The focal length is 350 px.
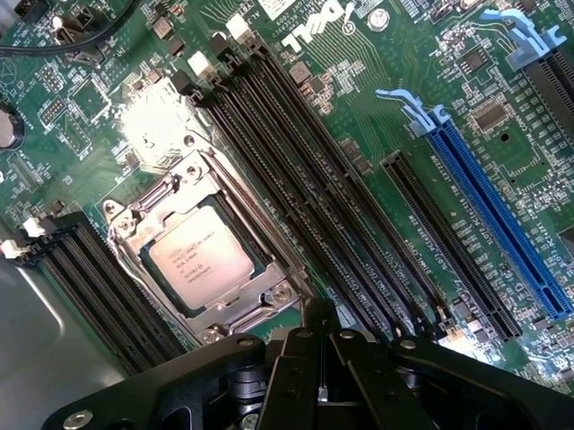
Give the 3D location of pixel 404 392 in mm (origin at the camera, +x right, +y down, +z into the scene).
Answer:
(27, 39, 79)

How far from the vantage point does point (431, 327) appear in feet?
0.481

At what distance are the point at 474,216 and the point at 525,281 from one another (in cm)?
3.5

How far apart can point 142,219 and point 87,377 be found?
0.095 m

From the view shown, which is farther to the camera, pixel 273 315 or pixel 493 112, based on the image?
pixel 273 315

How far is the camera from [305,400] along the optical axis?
0.250 feet

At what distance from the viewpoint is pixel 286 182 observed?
15.2 cm

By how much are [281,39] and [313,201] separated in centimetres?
6.8

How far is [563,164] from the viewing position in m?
0.134

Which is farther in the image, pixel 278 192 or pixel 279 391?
pixel 278 192

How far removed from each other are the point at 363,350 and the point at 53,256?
17.1 cm

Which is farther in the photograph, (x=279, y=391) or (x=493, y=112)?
(x=493, y=112)

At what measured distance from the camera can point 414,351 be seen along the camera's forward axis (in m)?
0.102

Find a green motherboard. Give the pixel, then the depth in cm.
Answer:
(377, 116), 14.3 cm

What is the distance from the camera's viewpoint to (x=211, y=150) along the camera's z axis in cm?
15.8

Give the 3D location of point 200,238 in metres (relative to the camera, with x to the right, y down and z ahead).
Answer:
(-0.040, 0.009, 0.162)

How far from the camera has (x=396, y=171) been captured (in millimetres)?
137

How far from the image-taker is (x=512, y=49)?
12.9cm

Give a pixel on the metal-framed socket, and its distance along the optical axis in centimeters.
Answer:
(202, 254), 16.4 centimeters
